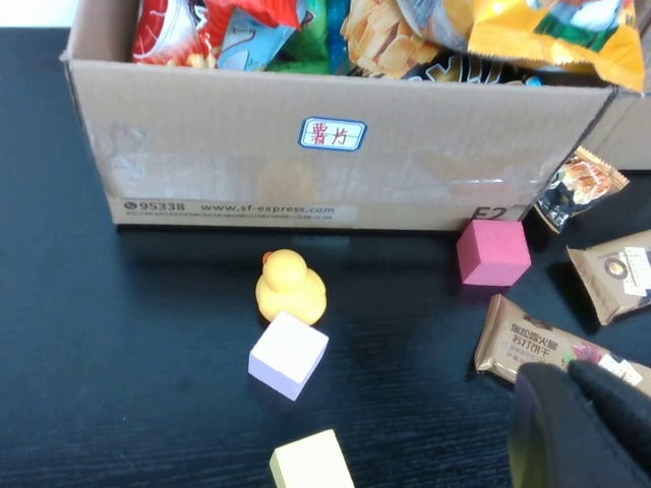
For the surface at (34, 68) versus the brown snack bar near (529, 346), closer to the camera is the brown snack bar near (529, 346).
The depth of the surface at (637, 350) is 45.8 cm.
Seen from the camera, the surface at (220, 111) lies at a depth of 35.3 cm.
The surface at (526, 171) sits 42.6 cm from the camera.
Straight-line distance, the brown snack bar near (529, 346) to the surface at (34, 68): 45.3 cm.
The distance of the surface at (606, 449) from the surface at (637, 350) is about 42.8 cm.
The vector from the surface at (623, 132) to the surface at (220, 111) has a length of 32.9 cm.
